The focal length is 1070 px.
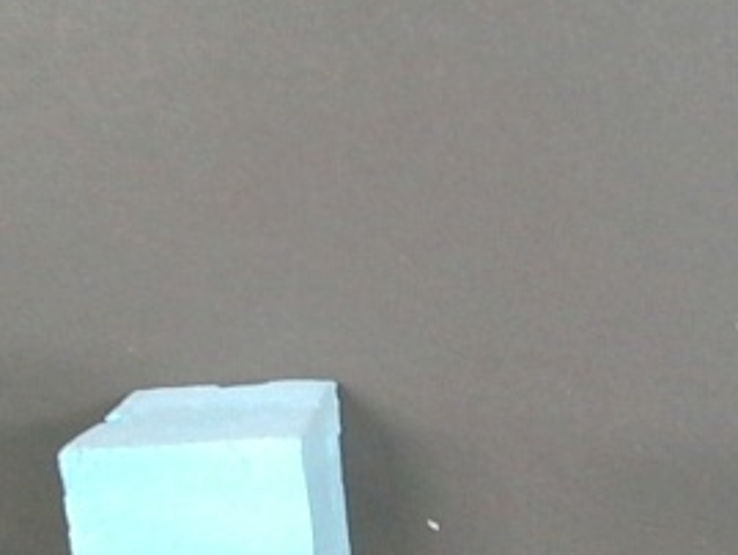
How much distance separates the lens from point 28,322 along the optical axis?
1.000 ft

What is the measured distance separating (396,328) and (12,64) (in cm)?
13.0

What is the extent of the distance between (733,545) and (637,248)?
0.296 ft

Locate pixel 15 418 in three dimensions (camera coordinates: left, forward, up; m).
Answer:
(0.104, 0.308, -0.042)

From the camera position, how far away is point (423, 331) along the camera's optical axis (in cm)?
30.0

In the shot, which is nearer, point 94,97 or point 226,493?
point 226,493

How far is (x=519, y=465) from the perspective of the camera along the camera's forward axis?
303mm

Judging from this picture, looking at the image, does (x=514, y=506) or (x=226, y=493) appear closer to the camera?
(x=226, y=493)

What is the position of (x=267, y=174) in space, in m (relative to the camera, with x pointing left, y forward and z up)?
(0.028, 0.297, 0.028)

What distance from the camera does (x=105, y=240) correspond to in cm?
30.1

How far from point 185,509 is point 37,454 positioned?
0.09 m

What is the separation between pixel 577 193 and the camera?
29.3 centimetres

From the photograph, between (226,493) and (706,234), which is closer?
(226,493)

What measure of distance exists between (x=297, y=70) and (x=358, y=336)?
0.08m

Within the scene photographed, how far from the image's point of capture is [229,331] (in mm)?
302

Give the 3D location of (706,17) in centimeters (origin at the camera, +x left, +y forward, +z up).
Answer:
(-9.0, 28.6, 6.9)

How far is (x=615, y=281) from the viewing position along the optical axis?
11.63 inches

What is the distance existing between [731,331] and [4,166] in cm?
20.9

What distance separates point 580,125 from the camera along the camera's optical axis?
0.29 m

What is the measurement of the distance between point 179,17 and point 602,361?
5.93 inches

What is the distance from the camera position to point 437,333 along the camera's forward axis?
30.0cm
